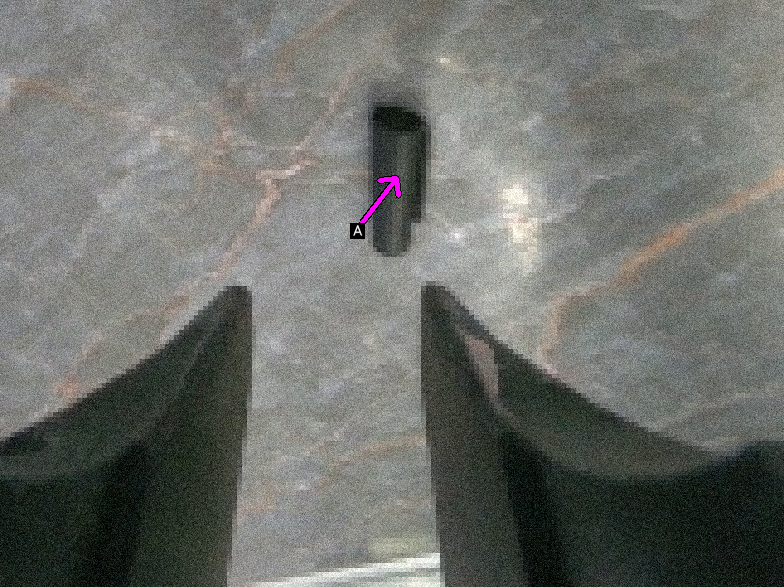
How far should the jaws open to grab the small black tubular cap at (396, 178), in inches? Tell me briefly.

0.5in wide.

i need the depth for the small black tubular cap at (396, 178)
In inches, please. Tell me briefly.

6.8in, roughly.

